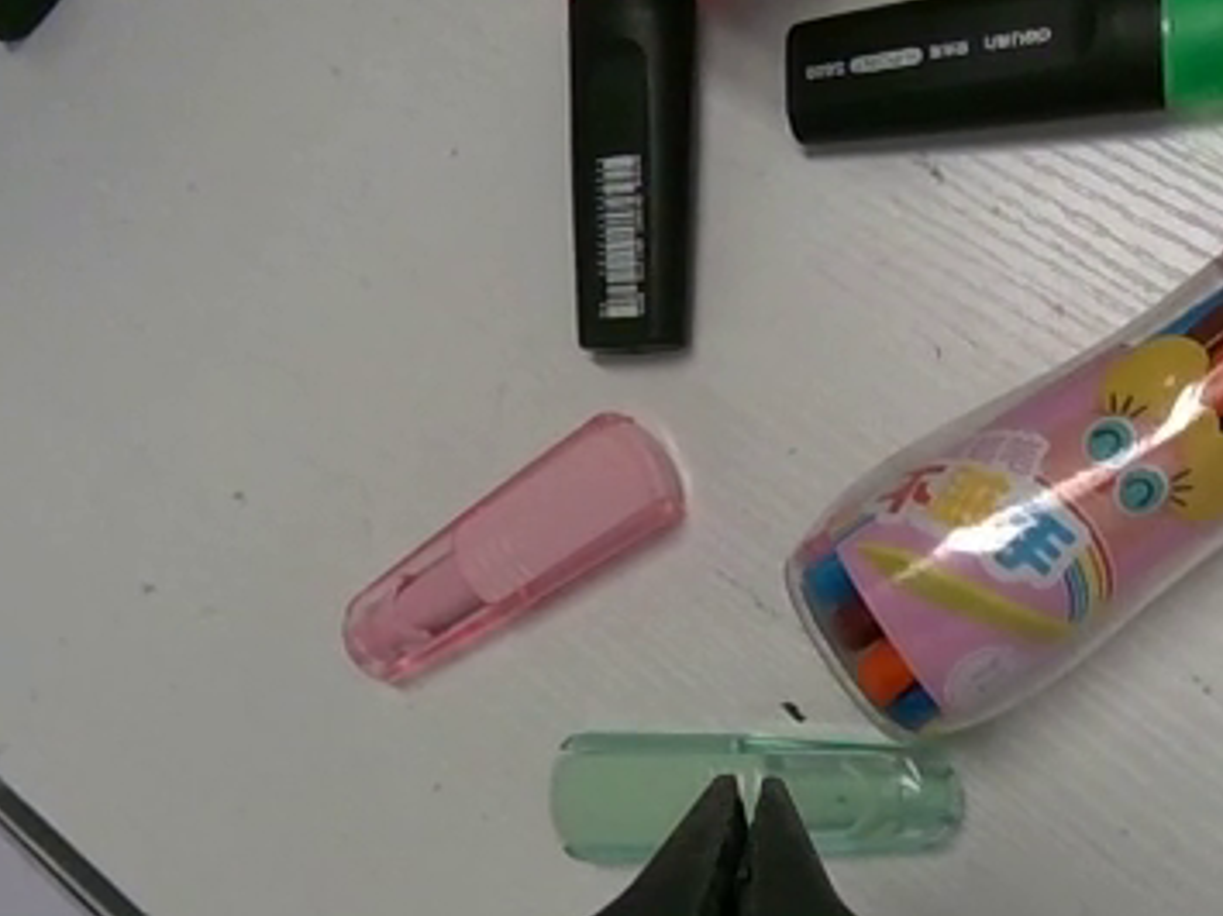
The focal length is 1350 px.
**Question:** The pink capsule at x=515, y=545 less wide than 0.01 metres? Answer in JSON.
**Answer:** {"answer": false}

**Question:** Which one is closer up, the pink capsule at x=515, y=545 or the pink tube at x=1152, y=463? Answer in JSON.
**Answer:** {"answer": "pink tube"}

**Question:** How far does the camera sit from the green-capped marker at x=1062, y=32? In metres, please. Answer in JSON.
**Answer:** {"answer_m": 0.246}

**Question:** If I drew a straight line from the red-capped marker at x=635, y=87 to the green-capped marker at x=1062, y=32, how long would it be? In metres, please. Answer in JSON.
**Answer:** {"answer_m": 0.086}

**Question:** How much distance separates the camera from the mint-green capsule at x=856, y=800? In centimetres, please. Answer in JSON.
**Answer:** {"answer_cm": 26.8}

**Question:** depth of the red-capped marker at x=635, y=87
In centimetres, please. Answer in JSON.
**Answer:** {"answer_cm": 27.2}

